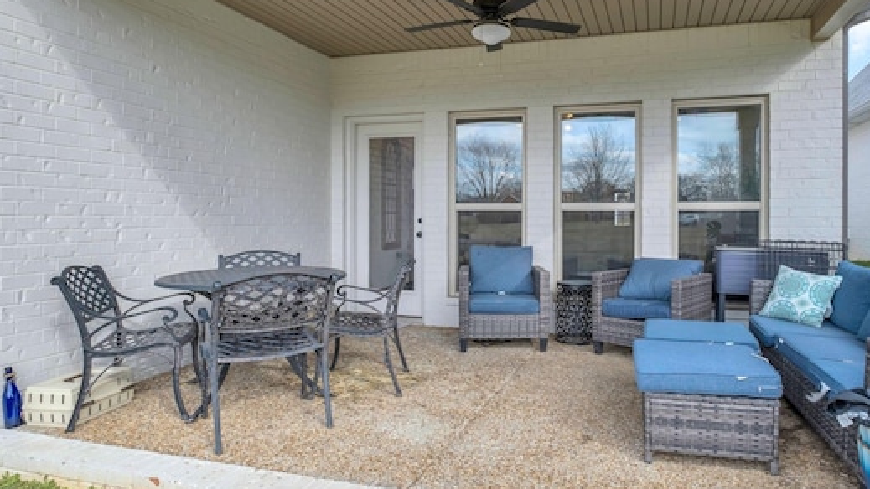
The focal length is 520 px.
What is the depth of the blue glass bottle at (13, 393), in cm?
264.1
